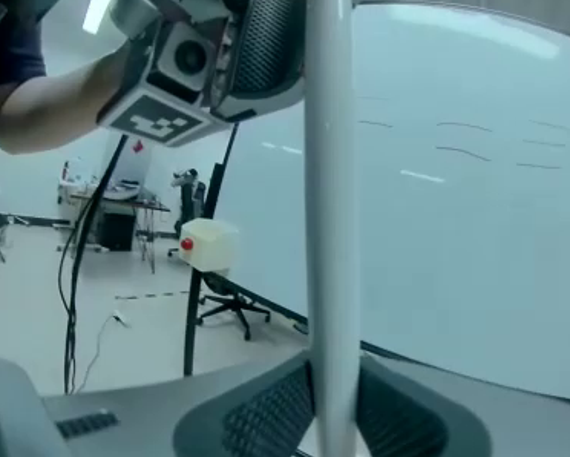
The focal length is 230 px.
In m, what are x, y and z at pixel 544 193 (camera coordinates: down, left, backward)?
(-0.075, -0.506, -0.276)

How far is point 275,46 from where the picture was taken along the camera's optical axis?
0.413ft

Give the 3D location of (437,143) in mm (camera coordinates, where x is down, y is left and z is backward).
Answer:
(-187, -316, -404)

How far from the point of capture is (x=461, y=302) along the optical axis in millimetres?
356

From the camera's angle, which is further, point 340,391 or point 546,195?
point 546,195

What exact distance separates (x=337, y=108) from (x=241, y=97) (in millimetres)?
93

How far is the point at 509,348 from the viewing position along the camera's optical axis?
29.1 cm

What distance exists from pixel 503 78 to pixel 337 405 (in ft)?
2.184

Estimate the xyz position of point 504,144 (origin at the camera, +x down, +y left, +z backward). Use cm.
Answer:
(-18.2, -44.1, -32.4)

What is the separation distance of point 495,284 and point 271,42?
1.694 ft

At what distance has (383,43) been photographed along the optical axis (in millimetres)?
477

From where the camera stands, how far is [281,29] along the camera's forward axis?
0.122 m

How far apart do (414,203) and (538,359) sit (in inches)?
17.37

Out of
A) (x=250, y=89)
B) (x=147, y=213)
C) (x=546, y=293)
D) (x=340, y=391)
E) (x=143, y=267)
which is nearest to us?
(x=340, y=391)

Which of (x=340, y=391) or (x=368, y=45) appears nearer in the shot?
(x=340, y=391)

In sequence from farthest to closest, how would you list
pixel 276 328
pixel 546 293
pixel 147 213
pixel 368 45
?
1. pixel 147 213
2. pixel 276 328
3. pixel 368 45
4. pixel 546 293

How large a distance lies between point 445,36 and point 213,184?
0.766m

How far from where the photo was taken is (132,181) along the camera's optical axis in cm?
273.4

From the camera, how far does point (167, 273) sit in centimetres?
273.3

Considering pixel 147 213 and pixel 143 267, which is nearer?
pixel 143 267

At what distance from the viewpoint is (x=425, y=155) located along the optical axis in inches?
16.46

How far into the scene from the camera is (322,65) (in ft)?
0.251

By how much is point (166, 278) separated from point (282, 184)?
2502 millimetres
